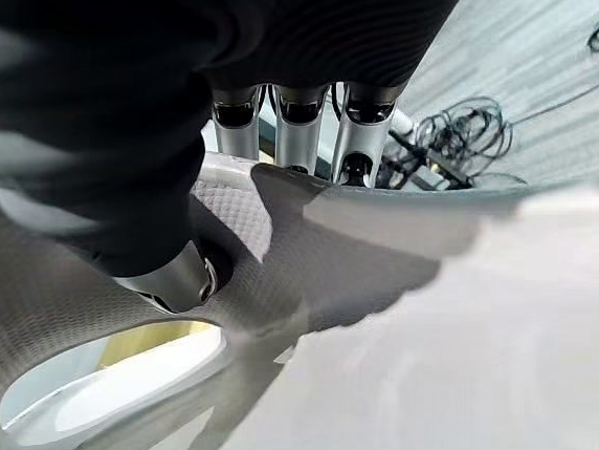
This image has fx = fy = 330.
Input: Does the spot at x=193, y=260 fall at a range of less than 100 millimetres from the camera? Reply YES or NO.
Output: YES
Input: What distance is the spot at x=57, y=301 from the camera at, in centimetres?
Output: The spot at x=57, y=301 sits about 9.0 centimetres away.
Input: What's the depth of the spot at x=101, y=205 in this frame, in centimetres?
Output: 5.5 centimetres or so.
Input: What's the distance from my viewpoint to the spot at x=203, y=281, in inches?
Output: Its depth is about 3.7 inches.
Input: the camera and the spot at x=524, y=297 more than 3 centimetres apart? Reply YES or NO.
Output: YES
